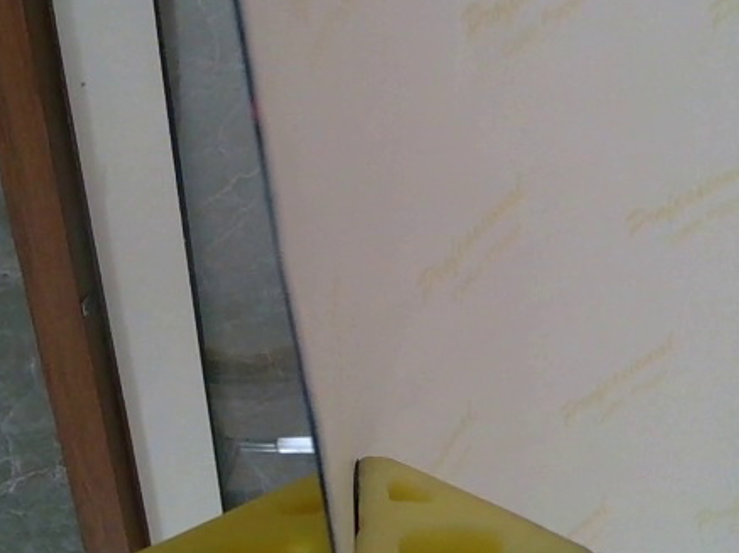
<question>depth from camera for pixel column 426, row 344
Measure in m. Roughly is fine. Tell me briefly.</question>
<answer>The depth is 0.18 metres.</answer>
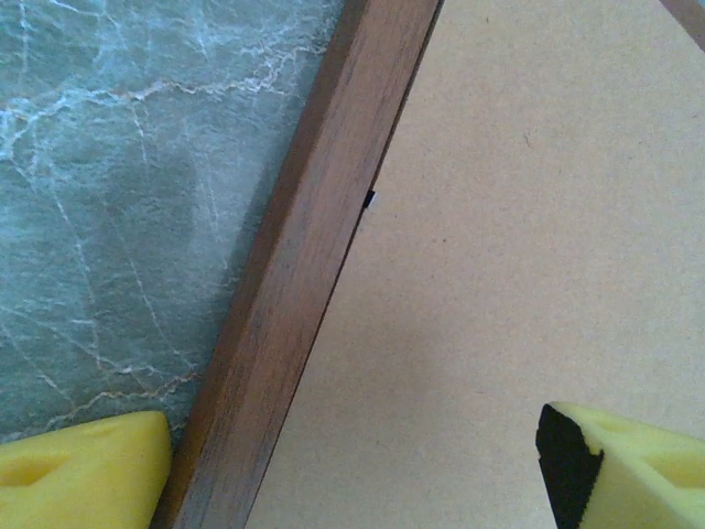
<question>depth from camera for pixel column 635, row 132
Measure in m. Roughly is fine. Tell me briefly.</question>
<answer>The depth is 0.17 metres.</answer>
